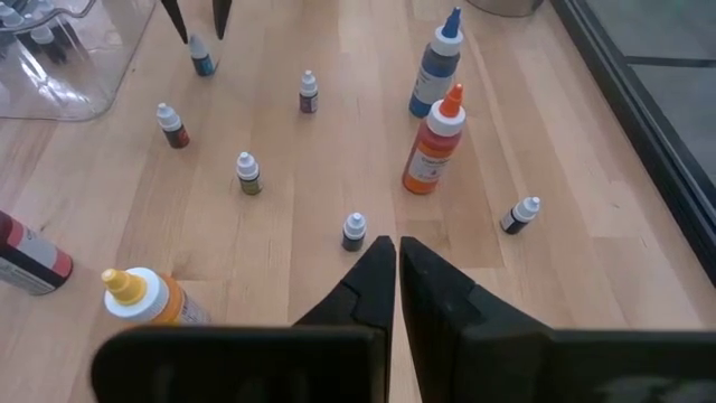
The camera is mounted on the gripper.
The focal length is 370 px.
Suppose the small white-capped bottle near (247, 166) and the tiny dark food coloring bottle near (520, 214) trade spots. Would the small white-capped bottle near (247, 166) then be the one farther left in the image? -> no
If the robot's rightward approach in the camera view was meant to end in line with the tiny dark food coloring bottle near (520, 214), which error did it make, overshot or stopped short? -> stopped short
